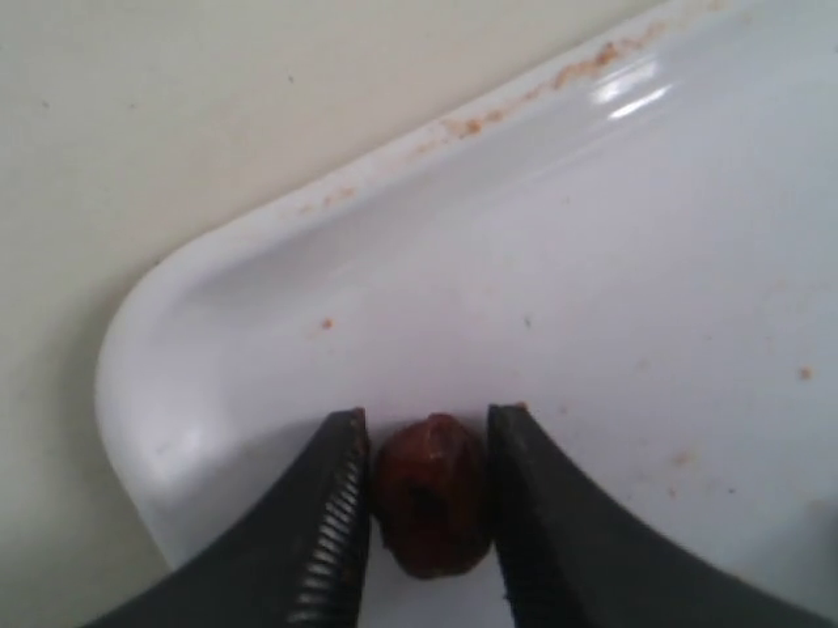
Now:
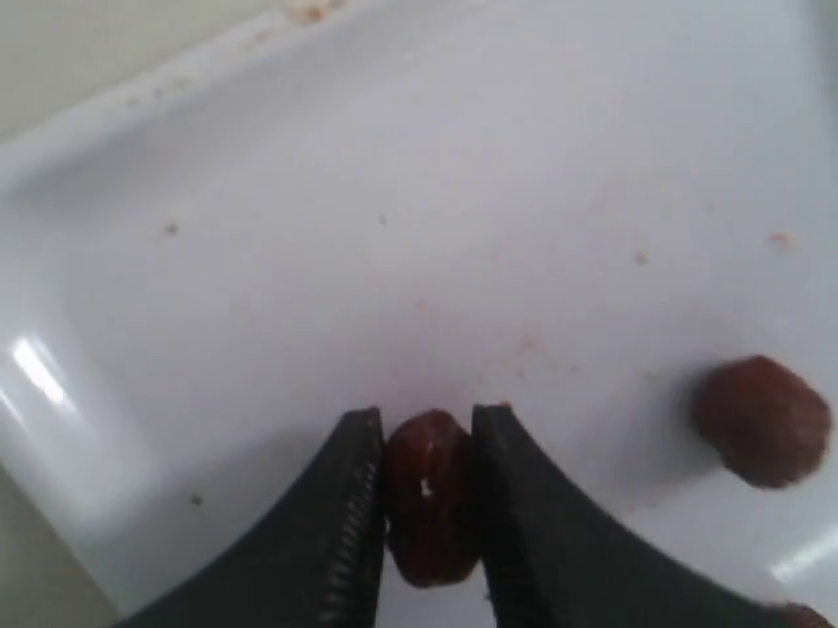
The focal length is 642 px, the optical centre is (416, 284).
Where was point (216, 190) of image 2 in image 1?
[369, 285]
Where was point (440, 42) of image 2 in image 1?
[588, 148]
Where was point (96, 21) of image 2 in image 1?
[274, 134]
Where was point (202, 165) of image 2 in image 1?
[358, 262]
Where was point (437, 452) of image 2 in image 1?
moved
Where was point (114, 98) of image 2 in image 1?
[289, 205]
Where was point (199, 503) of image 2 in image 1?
hidden
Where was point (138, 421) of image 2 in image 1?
hidden
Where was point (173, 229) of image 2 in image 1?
[326, 325]
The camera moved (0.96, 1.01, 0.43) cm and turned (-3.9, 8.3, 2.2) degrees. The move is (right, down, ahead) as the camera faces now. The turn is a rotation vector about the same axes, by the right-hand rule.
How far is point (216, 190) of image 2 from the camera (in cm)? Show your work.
Match in image 1: (369, 285)
Lens distortion: small
Without the rotation = (369, 285) rotated by (3.9, -8.3, -2.2) degrees = (273, 244)
Shift in x = 273 - 216 = 57 px
Pixels from centre = 273 - 416 = -143 px
Depth = (focal length * move right - pixels from centre * move ahead) / shift = (642 * 0.96 - (-143) * 0.43) / 57 = (616.32 - (-61.49)) / 57 = 677.81 / 57 = 11.9 cm
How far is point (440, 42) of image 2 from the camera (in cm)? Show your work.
Match in image 1: (588, 148)
Lens distortion: small
Without the rotation = (588, 148) rotated by (3.9, -8.3, -2.2) degrees = (487, 101)
Shift in y = 101 - 42 = 59 px
Pixels from centre = 101 - 284 = -183 px
Depth = (focal length * move down - pixels from centre * move ahead) / shift = (642 * 1.01 - (-183) * 0.43) / 59 = (648.42 - (-78.69)) / 59 = 727.11 / 59 = 12.3 cm
